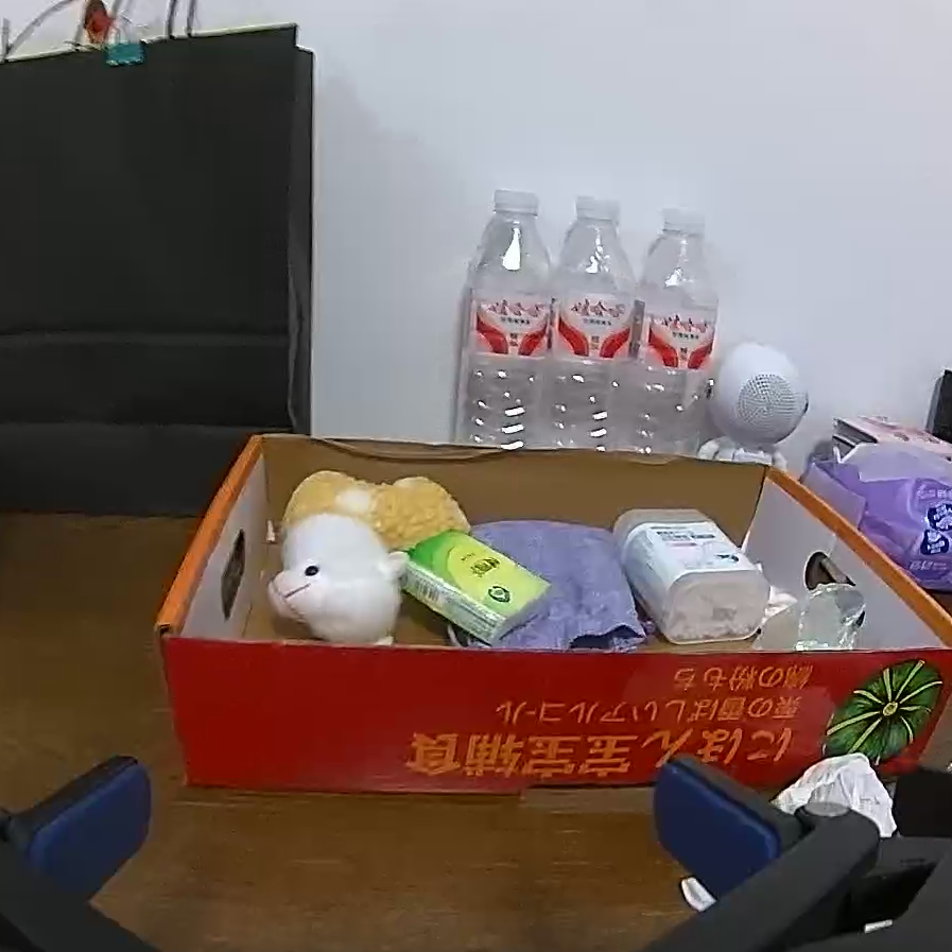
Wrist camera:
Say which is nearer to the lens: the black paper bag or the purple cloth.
The purple cloth.

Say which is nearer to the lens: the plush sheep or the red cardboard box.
The red cardboard box.

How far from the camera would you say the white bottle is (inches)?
15.3in.

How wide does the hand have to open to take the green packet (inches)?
2.7in.

